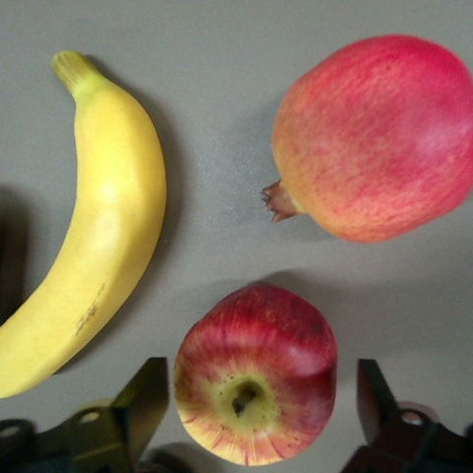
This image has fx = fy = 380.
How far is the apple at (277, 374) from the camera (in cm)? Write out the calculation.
Physical size ≈ 6.5 cm
Edge pixels: (173, 374), (336, 374)
Apparent size = 336 - 173 = 163 px
Depth = focal length * physical size / apparent size = 380 * 6.5 / 163 = 15.2 cm
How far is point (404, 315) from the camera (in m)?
0.20
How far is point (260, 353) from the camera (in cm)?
14.0
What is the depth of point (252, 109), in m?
0.19
